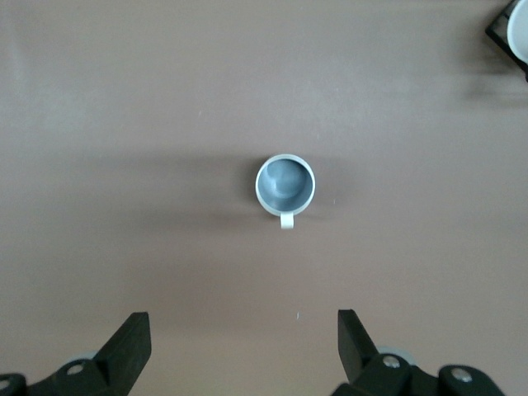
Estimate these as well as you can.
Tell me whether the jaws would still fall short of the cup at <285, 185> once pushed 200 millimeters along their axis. Yes
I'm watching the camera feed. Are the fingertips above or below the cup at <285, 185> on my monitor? Below
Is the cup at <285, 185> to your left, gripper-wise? No
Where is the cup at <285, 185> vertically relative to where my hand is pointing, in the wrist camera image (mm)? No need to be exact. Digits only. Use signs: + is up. 41
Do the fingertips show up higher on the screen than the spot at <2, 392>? Yes
